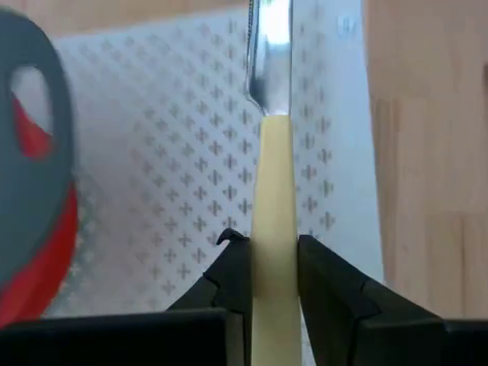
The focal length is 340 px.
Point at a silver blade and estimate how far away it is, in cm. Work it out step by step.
Location: (270, 52)
Edge pixels: (246, 56), (290, 58)
Apparent size = √((290 − 246)² + (58 − 56)²) = 44 px
True size ≈ 1.6 cm
Depth = focal length × true size ÷ apparent size = 340 × 1.6 ÷ 44 = 12.4 cm
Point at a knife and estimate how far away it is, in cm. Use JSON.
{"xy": [274, 196], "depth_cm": 10.6}
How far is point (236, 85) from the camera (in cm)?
18.1
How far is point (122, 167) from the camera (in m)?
0.185
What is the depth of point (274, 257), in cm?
10.0
